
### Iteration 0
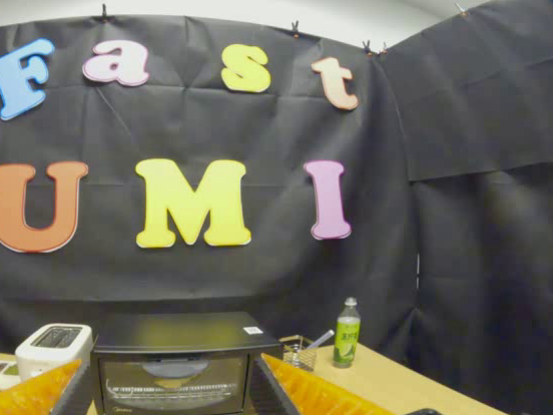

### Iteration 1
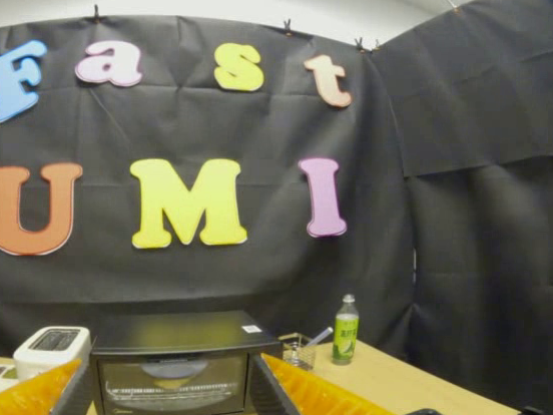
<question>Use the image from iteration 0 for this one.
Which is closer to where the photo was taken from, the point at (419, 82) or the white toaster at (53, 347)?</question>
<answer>the white toaster at (53, 347)</answer>
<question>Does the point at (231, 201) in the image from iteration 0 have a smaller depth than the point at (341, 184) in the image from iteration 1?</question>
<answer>yep</answer>
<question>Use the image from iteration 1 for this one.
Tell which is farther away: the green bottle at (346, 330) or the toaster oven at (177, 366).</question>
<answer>the green bottle</answer>
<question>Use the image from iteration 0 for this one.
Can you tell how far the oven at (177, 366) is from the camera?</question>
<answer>about 441mm</answer>
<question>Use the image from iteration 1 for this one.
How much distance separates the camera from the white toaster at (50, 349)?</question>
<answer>about 421mm</answer>
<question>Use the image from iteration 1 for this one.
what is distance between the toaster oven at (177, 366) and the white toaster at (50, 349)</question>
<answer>about 241mm</answer>
